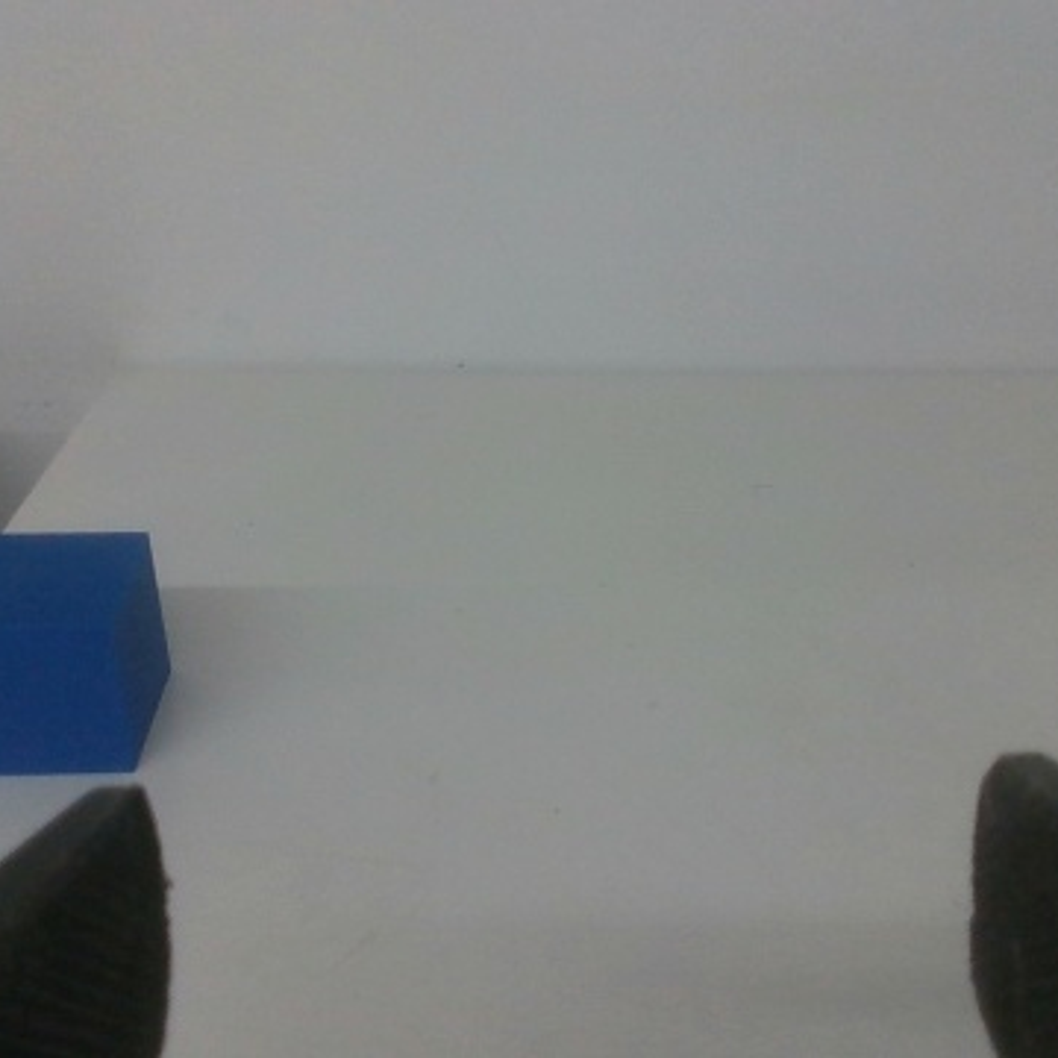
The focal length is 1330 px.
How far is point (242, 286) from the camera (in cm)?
62.6
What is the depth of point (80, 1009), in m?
0.097
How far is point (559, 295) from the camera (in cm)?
62.3
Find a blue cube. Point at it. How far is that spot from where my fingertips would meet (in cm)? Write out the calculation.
Where the fingertips would meet: at (594, 855), depth ≈ 11.9 cm
Blue cube: at (45, 621), depth ≈ 36.0 cm
Ahead = object depth - fingertip depth = 36.0 - 11.9 = 24.1 cm
Right of the fingertips ≈ -14.1 cm
Down from the fingertips ≈ -0.5 cm
Straight-line distance = √(ahead² + right² + down²) = √(24.1² + (-14.1)² + (-0.5)²) = 27.9 cm
